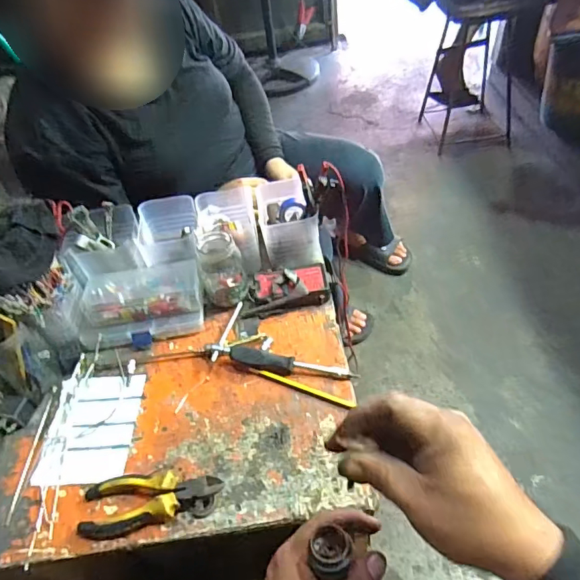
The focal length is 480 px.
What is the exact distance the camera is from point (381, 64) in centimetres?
228.6

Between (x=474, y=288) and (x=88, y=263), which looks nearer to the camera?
(x=88, y=263)

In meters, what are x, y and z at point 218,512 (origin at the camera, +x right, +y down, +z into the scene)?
(-0.076, 0.239, 0.514)

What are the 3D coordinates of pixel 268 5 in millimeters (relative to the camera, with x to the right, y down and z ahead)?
(-96, -1261, 2125)

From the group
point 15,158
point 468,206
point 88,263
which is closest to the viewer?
point 88,263

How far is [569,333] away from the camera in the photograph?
1189 millimetres

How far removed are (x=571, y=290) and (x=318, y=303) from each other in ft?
3.070

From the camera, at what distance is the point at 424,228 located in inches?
60.78

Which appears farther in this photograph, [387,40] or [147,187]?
[387,40]

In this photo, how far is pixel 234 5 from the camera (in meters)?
2.142

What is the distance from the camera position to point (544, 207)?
5.027 feet

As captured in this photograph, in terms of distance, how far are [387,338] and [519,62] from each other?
4.291 feet

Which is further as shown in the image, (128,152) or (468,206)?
(468,206)

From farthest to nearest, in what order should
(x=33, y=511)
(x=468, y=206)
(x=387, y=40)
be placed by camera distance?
(x=387, y=40) → (x=468, y=206) → (x=33, y=511)

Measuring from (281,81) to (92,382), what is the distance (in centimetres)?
187.3

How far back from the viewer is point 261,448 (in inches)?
21.92

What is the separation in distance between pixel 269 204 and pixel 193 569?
0.644 metres

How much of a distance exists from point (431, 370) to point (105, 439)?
0.783 meters

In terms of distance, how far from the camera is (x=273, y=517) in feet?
1.650

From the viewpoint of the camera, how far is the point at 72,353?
0.659 meters

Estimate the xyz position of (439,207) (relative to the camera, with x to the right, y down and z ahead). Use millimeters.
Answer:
(505, -279, 1618)

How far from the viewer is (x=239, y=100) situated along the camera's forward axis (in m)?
1.021

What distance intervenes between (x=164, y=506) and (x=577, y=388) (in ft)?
3.223
